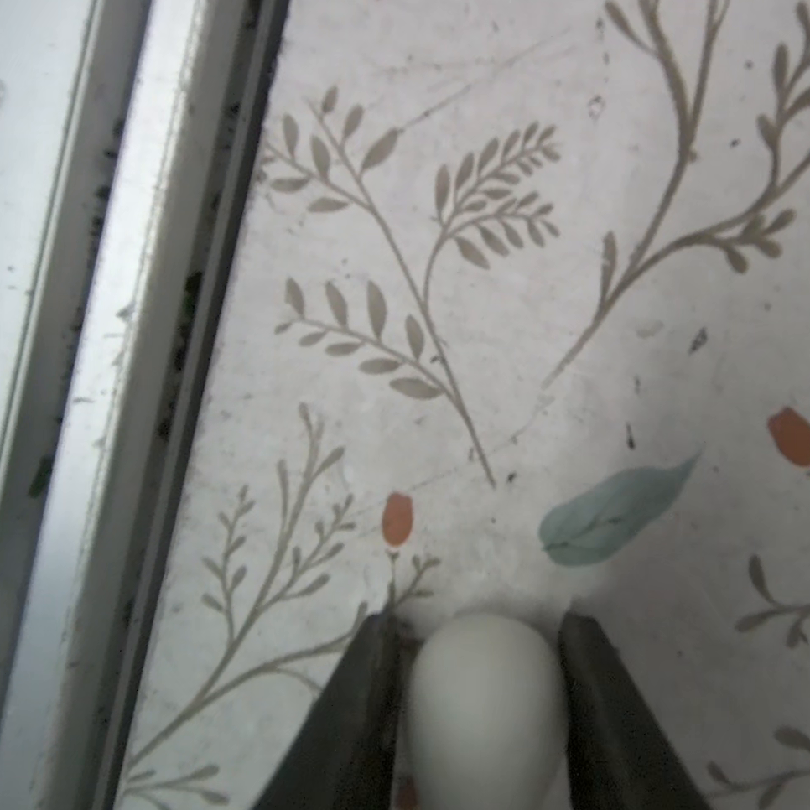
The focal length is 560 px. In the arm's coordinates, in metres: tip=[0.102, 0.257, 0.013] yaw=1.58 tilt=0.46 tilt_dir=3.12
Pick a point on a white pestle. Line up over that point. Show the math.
White pestle: pixel (484, 707)
Going straight down, the gripper lands at: (475, 649)
Error right in the image ≈ 0.001 m
Error up in the image ≈ 0.001 m
Image right, in the arm's axes = (cos(yaw), sin(yaw)) = (cos(1.58), sin(1.58)) = (-0.009, 1.000)
Image up, in the arm's axes = (-sin(yaw), cos(yaw)) = (-1.000, -0.009)
Move = error right · image right + error up · image up = 0.001 · (-0.009, 1.000) + 0.001 · (-1.000, -0.009) = (-0.001, 0.001) m
New position = tip + move = (0.102, 0.257) + (-0.001, 0.001) = (0.101, 0.258) m
Length of the move = √((-0.001)² + 0.001²) = 0.001 m
Already lined up (within 0.02 m)? 0.001 < 0.02, so yes
